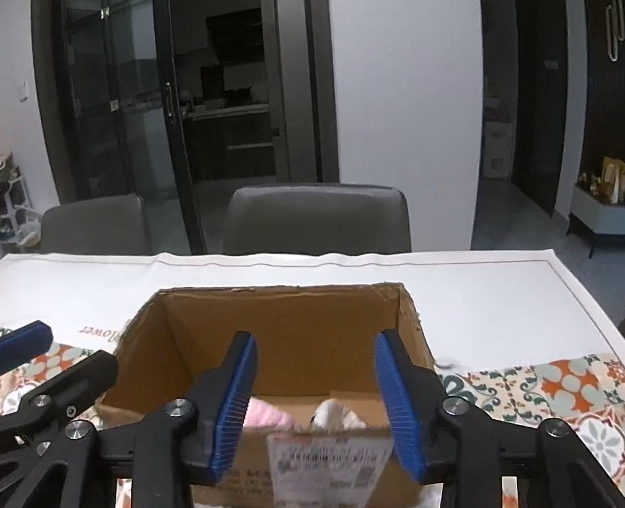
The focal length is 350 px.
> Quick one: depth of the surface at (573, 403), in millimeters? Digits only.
301
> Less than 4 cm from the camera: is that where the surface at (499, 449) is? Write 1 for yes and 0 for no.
0
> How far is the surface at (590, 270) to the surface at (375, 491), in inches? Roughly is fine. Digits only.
87
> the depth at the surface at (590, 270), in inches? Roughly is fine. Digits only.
66
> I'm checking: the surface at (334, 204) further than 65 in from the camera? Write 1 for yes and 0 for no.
0
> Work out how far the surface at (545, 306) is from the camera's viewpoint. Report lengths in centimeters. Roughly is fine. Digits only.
46
